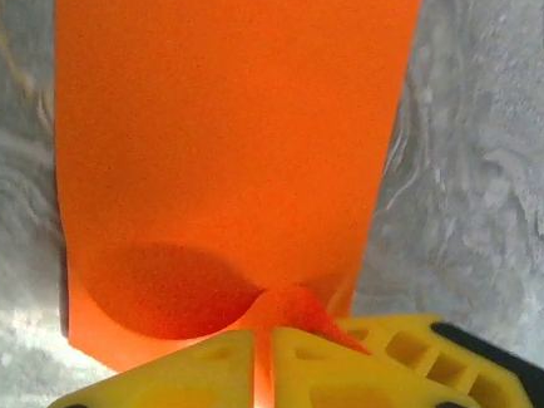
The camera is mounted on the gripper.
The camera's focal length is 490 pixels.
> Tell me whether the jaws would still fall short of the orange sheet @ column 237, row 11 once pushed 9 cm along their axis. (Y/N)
N.
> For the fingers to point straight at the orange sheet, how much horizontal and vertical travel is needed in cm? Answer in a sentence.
The in-plane displacement between the gripper axis and the orange sheet amounts to 0.5 cm to the left and 5.6 cm up.
